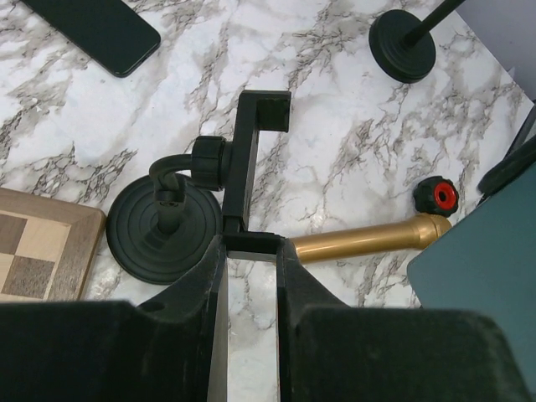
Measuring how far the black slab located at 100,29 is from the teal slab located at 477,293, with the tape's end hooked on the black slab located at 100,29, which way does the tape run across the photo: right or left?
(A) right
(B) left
(A) right
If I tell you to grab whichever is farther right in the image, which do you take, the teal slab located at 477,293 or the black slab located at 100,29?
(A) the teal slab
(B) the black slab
(A) the teal slab
